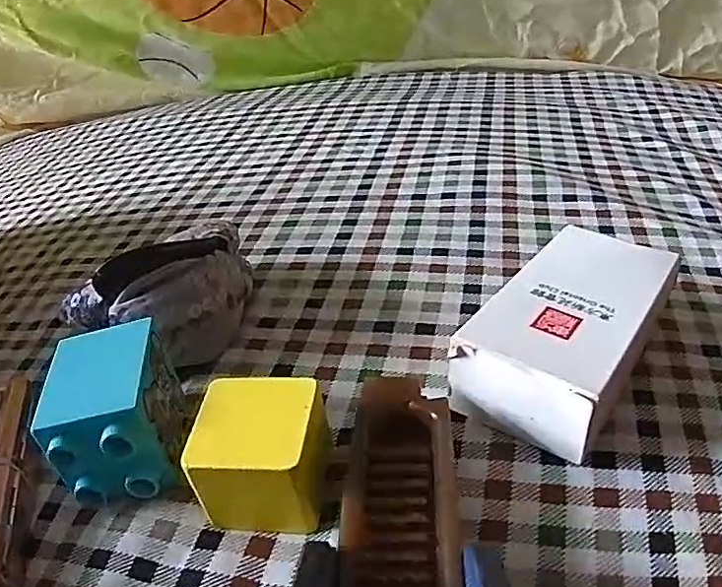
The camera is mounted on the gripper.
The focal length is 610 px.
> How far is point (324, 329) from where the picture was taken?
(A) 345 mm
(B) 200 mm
(B) 200 mm
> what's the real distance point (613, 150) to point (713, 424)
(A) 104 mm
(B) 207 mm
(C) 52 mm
(B) 207 mm
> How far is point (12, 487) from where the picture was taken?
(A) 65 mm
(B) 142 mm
(B) 142 mm
